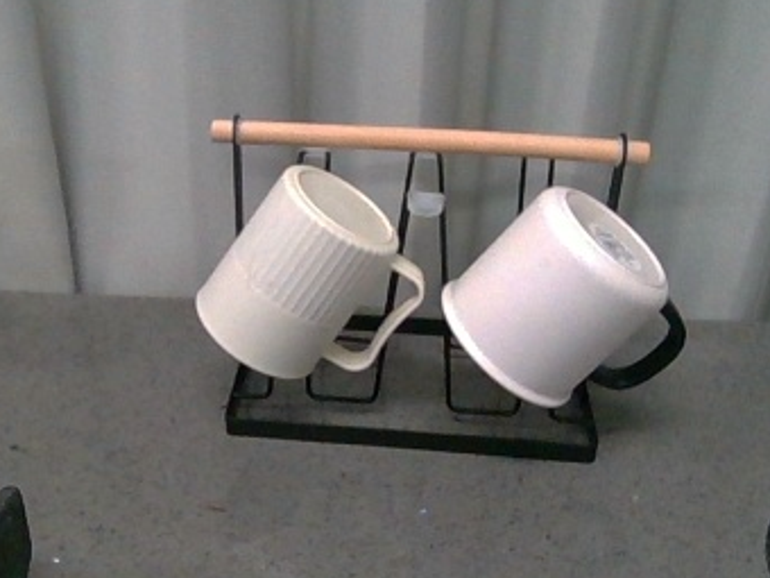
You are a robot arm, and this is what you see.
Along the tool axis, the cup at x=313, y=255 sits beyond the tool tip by 13.6 inches.
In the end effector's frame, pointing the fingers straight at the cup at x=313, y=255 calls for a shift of 0.2 inches to the left and 5.5 inches down.
